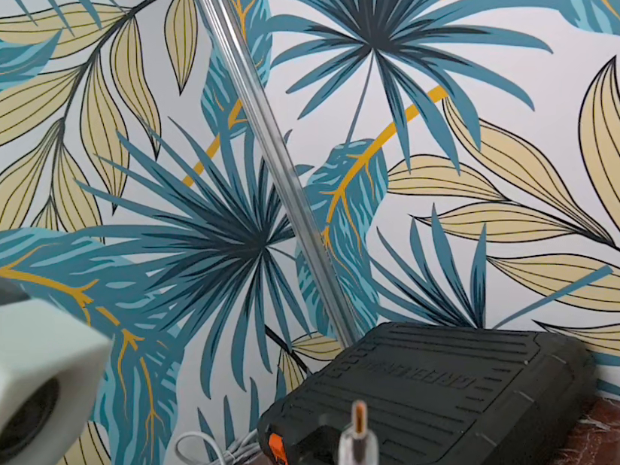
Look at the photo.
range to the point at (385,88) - 68 centimeters
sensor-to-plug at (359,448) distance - 9 centimeters
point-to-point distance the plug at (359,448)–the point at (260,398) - 83 centimeters
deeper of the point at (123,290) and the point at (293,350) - the point at (293,350)
